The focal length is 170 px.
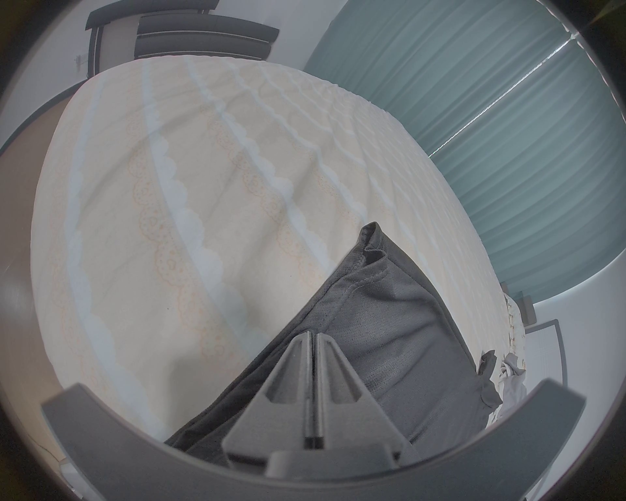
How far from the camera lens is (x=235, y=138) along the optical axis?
0.135m

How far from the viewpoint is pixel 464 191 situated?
98.5 cm

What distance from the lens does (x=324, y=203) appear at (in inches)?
6.19

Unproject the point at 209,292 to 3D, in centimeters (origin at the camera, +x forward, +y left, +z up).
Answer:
(8.4, 5.7, -2.3)

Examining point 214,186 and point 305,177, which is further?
point 305,177

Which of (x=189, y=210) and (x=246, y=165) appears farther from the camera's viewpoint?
(x=246, y=165)

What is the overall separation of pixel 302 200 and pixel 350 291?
0.282ft

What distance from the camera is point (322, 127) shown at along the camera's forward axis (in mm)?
232

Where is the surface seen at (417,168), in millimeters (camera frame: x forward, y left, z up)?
(457, -339, 266)

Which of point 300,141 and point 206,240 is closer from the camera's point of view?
point 206,240

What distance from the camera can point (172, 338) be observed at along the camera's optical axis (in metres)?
0.066

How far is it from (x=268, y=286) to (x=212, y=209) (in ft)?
0.207

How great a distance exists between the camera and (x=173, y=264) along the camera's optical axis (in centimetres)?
7.9

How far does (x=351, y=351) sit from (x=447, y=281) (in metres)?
0.249

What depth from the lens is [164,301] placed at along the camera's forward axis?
70mm

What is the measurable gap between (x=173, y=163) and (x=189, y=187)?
2.9cm

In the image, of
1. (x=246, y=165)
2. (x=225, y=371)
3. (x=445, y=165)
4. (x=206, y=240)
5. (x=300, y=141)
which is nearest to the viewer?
(x=225, y=371)

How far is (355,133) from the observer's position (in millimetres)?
293

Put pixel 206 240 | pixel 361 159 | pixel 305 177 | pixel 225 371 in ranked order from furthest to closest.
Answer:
pixel 361 159 → pixel 305 177 → pixel 206 240 → pixel 225 371

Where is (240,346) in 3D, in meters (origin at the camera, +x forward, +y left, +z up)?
(0.082, 0.040, -0.053)

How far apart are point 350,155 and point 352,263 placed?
177 millimetres

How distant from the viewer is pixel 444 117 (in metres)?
0.843
